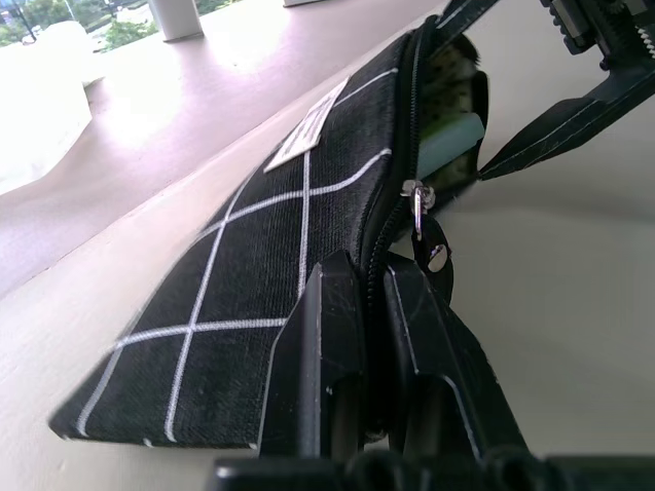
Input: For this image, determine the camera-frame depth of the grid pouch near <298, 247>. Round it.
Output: 12 cm.
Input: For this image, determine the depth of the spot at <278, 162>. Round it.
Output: 15 cm.
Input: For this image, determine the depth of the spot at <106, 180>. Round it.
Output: 25 cm.
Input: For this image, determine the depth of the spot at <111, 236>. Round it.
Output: 20 cm.
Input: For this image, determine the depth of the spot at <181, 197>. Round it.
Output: 22 cm.
